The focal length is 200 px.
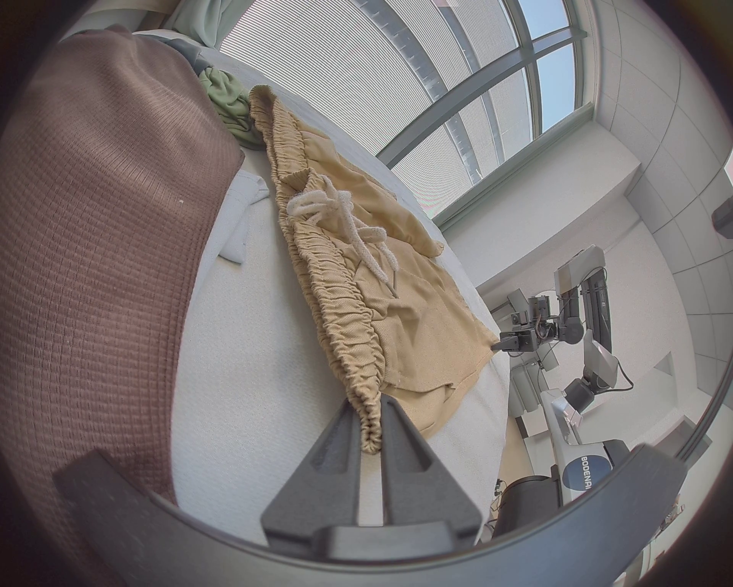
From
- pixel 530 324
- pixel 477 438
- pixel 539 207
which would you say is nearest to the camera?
pixel 477 438

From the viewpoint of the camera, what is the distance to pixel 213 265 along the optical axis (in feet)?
0.261

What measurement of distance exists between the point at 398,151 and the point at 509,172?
1.287 meters

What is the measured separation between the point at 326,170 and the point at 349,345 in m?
0.165

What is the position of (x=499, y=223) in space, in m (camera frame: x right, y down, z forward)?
(1.388, -0.742, 1.760)

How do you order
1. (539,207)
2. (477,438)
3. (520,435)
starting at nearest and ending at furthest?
(477,438)
(539,207)
(520,435)

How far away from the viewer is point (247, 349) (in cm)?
7.4

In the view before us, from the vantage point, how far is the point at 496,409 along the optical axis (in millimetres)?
282

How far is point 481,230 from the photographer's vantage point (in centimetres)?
187.8

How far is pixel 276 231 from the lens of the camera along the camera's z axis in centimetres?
12.6

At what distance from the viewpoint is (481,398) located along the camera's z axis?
24.6cm

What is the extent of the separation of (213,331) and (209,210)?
0.184 feet

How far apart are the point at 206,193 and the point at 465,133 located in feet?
6.411

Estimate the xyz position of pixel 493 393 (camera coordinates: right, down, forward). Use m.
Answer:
(0.239, 0.186, 0.308)

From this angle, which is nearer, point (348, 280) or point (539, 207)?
point (348, 280)

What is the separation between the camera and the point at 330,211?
124mm

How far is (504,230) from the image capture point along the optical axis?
172.9 cm

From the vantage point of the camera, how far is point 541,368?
1.684 meters

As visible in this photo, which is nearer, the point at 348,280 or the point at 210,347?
the point at 210,347

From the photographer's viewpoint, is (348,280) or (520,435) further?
(520,435)

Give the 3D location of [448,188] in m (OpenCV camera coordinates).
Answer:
(0.831, -1.062, 1.764)

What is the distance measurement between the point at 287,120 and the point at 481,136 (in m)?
2.001

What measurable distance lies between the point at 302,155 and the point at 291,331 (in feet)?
0.487
